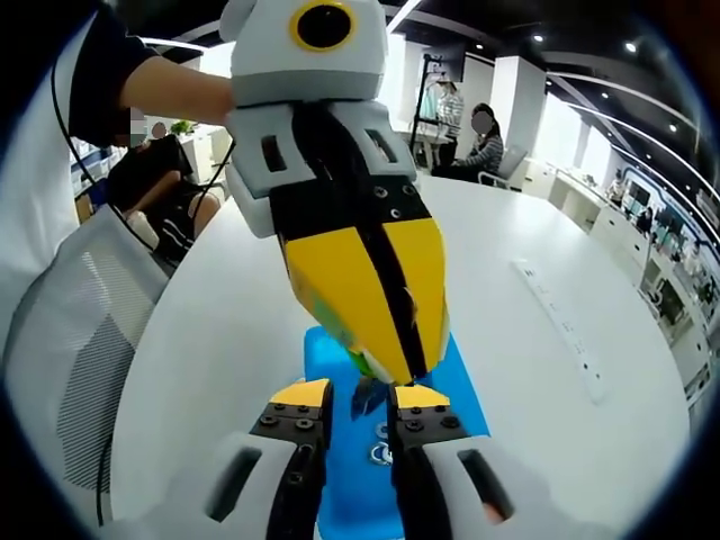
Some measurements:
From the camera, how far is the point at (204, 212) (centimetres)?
65.8
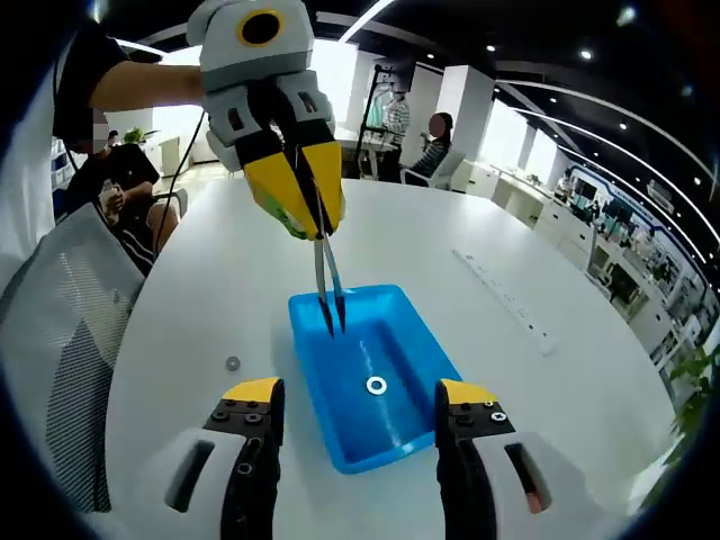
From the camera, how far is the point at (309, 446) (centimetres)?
15.7
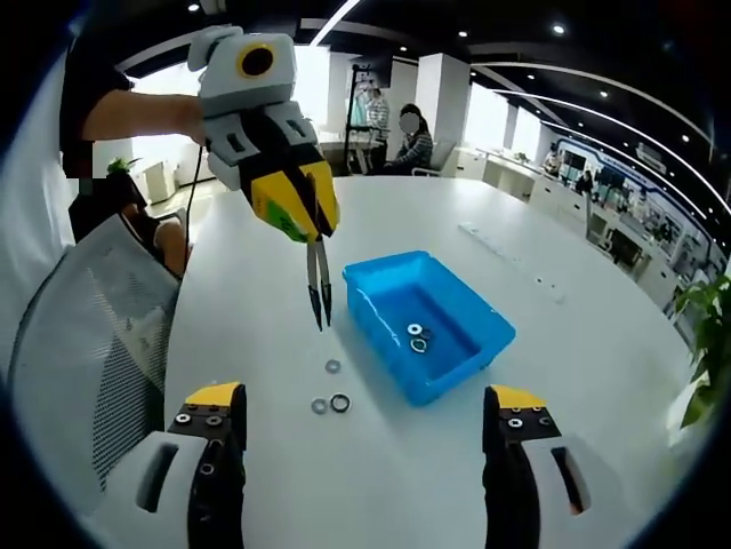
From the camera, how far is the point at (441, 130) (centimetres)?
341.9
